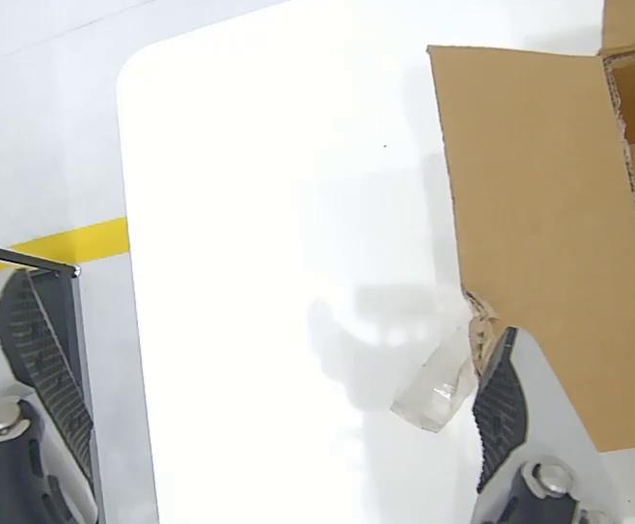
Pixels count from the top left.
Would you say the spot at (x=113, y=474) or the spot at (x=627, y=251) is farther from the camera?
The spot at (x=113, y=474)

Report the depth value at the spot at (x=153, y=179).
About 0.506 metres

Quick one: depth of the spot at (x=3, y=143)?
About 1.262 metres

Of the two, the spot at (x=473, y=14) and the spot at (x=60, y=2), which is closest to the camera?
The spot at (x=473, y=14)

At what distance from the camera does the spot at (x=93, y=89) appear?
About 1.254 metres

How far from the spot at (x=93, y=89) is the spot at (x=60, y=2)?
About 0.339 metres

